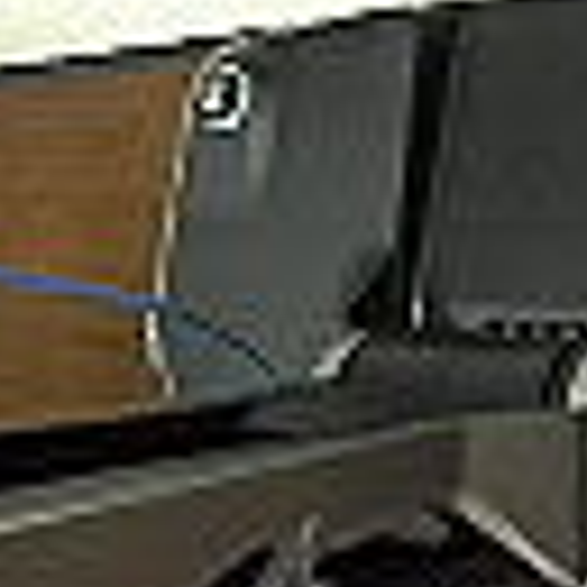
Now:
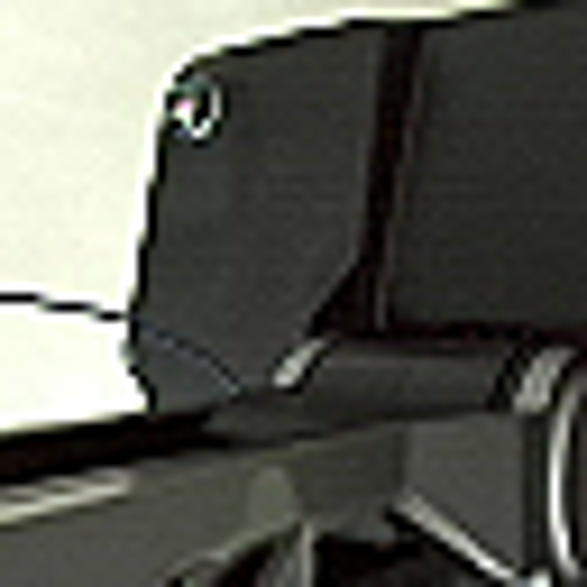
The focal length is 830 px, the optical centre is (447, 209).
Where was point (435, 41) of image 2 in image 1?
[472, 29]
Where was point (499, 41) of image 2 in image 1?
[539, 26]
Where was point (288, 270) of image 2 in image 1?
[324, 263]
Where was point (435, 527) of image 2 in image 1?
[491, 528]
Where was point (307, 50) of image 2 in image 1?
[340, 37]
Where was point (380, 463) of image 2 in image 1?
[440, 469]
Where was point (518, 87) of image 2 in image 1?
[559, 73]
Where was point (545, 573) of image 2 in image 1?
out of view
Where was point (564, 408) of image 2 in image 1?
out of view
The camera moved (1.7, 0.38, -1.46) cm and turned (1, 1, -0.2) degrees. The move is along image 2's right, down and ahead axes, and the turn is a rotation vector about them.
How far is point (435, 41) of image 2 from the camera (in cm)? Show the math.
In image 1: (472, 29)
Lens distortion: small
With the camera's turn undone = (472, 29) rotated by (-1, -1, 0.2) degrees = (458, 44)
Parallax in x = 458 - 435 = 23 px
Pixels from centre = 458 - 447 = 11 px
Depth = (focal length * move right - pixels from centre * move ahead) / parallax = (830 * 1.7 - 11 * (-1.46)) / 23 = (1411 - (-16.06)) / 23 = 1427.06 / 23 = 62.0 cm
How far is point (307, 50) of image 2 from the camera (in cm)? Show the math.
In image 1: (340, 37)
Lens distortion: small
With the camera's turn undone = (340, 37) rotated by (-1, -1, 0.2) degrees = (326, 51)
Parallax in x = 326 - 307 = 19 px
Pixels from centre = 326 - 447 = -121 px
Depth = (focal length * move right - pixels from centre * move ahead) / parallax = (830 * 1.7 - (-121) * (-1.46)) / 19 = (1411 - 176.66) / 19 = 1234.34 / 19 = 65.0 cm
